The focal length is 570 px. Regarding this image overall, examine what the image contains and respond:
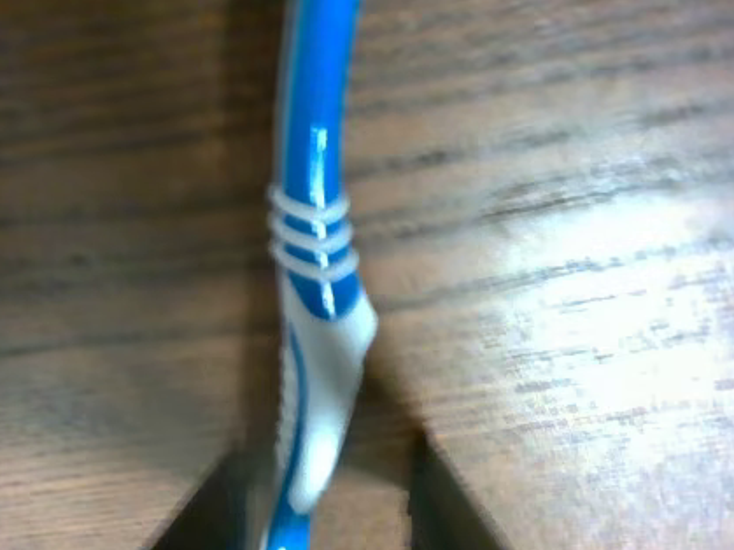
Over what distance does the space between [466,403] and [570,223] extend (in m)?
0.033

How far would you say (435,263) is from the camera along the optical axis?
7.8 centimetres

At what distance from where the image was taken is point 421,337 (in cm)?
8.4

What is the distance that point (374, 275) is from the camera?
78 millimetres

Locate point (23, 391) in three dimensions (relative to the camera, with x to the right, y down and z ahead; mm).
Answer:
(-53, 18, 83)

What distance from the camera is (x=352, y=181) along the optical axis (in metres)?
0.070

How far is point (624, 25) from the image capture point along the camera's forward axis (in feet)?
0.212

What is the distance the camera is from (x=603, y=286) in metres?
0.082

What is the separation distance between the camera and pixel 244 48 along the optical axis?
0.197ft

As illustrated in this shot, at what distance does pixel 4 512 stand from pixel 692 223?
120mm

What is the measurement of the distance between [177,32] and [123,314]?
0.128ft

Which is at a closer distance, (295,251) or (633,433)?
(295,251)

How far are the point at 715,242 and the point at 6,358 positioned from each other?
101 millimetres

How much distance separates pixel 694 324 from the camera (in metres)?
0.088

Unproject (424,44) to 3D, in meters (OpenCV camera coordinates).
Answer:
(0.006, -0.025, 0.063)

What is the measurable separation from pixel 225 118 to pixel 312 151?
0.012 metres

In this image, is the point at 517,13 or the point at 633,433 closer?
the point at 517,13

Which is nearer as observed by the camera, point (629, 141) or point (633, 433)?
point (629, 141)

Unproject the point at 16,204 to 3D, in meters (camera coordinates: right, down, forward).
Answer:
(-0.044, -0.009, 0.067)

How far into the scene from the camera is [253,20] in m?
0.059

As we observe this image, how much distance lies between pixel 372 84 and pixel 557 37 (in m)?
0.021
